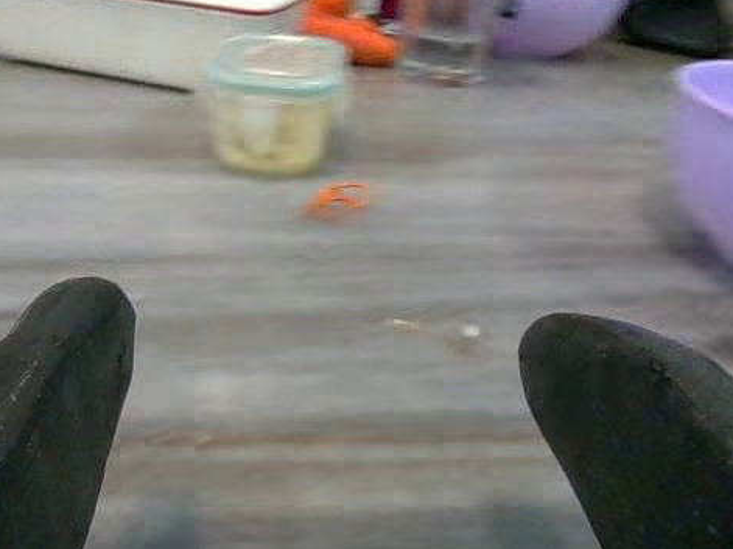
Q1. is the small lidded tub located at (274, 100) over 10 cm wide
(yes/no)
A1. No

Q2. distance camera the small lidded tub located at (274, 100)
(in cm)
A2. 26.9 cm

